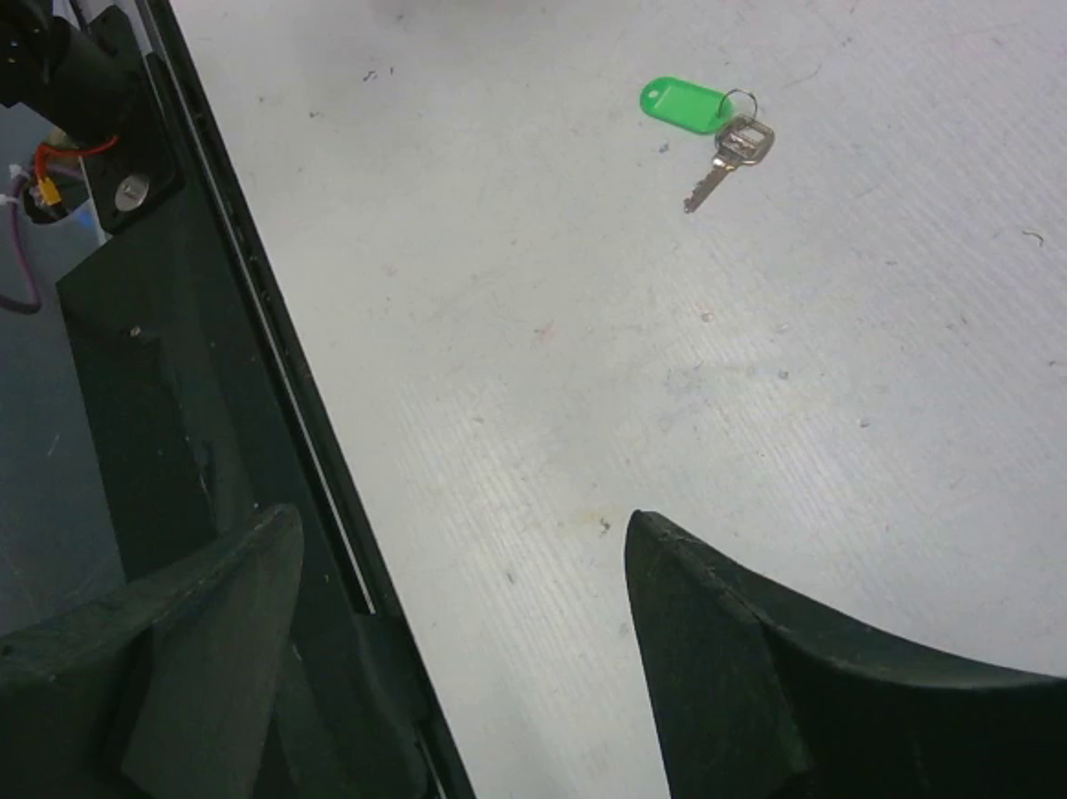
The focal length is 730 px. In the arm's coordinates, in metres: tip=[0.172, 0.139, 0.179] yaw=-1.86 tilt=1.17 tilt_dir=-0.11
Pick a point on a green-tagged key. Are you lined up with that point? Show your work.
Green-tagged key: pixel (677, 101)
Spot straight below the gripper: (627, 583)
Gap right in the picture ≈ 0.038 m
Gap up in the picture ≈ 0.237 m
Picture right, in the arm's axes = (cos(yaw), sin(yaw)) = (cos(-1.86), sin(-1.86)) = (-0.285, -0.958)
Picture up, in the arm's axes = (-sin(yaw), cos(yaw)) = (0.958, -0.285)
Move = gap right · picture right + gap up · picture up = 0.038 · (-0.285, -0.958) + 0.237 · (0.958, -0.285) = (0.216, -0.104) m
Goal = tip + move = (0.172, 0.139) + (0.216, -0.104) = (0.388, 0.035) m
Distance to move = √(0.216² + (-0.104)²) = 0.240 m
Lined up (within 0.02 m)? 0.240 ≥ 0.02, so no
